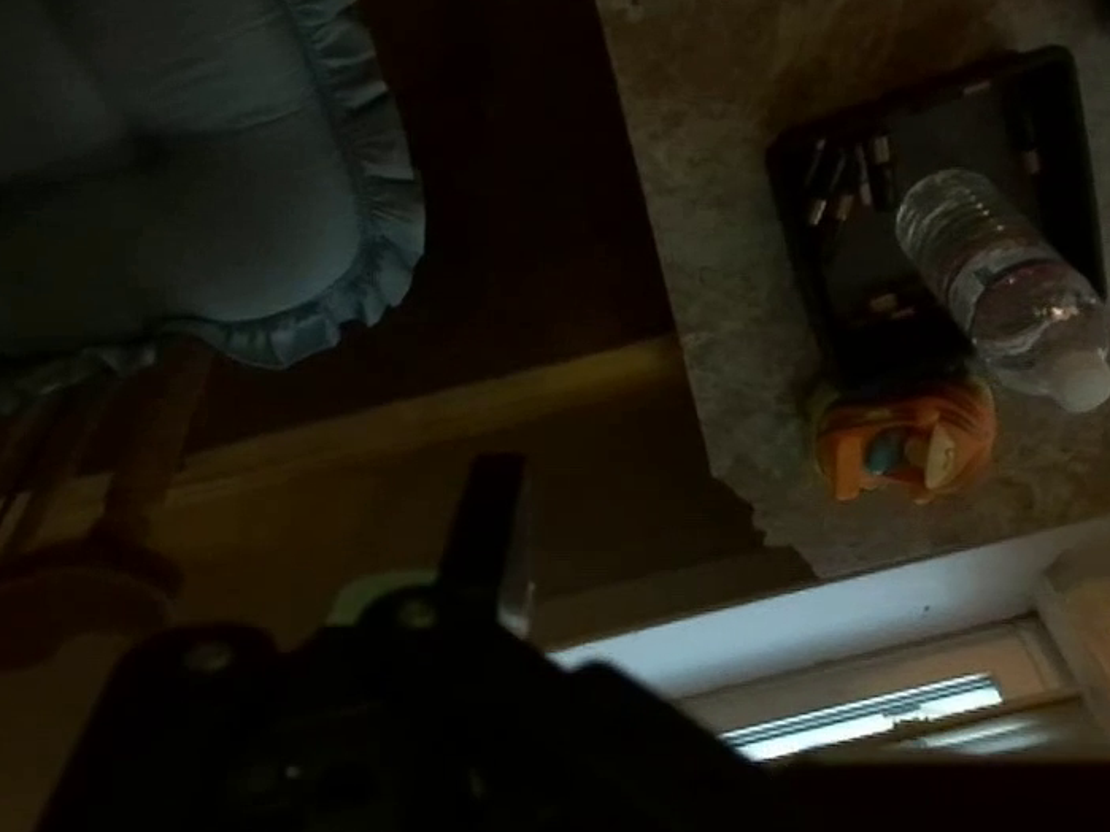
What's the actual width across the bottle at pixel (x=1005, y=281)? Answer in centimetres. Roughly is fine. approximately 6 cm
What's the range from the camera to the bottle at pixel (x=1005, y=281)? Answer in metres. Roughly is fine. approximately 0.57 m
